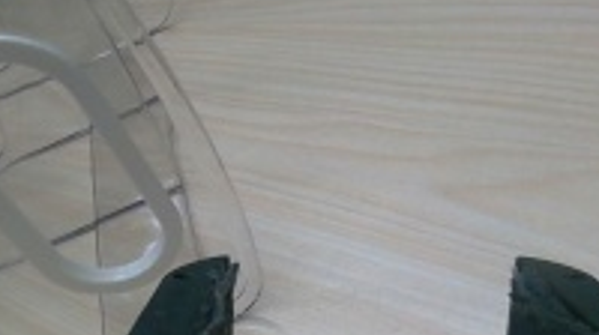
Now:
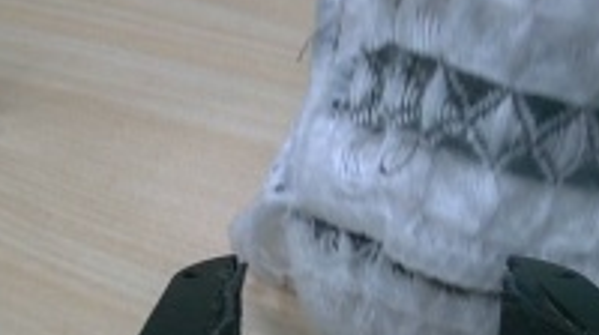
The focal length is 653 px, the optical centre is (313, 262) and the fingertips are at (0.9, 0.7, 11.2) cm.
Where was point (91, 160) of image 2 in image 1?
out of view
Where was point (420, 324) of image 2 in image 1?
out of view
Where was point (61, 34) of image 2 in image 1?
[322, 229]
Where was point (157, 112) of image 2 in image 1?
[433, 321]
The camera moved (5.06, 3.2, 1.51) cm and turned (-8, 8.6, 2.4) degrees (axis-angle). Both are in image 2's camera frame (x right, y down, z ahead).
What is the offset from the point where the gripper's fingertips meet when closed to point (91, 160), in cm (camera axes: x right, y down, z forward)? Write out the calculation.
Same point in image 1: out of view, so can't triangulate
Estimated depth ≈ 18.1 cm
Right of the camera = (x - centre x) · depth / focal length = (91 - 313) · 18.1 / 653 = -6.2 cm
Down from the camera = (y - centre y) · depth / focal length = (160 - 262) · 18.1 / 653 = -2.8 cm
Offset = (right, down, depth) - fingertips = (-6.2, -2.8, 18.1) - (0.9, 0.7, 11.2) = (-7.1, -3.5, 6.9) cm
Between the fingers? no
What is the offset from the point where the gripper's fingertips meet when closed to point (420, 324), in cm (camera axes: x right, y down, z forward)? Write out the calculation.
Same point in image 1: out of view, so can't triangulate
Estimated depth ≈ 10.0 cm
Right of the camera = (x - centre x) · depth / focal length = (420 - 313) · 10.0 / 653 = 1.6 cm
Down from the camera = (y - centre y) · depth / focal length = (324 - 262) · 10.0 / 653 = 0.9 cm
Offset = (right, down, depth) - fingertips = (1.6, 0.9, 10.0) - (0.9, 0.7, 11.2) = (0.7, 0.2, -1.2) cm
Between the fingers? yes
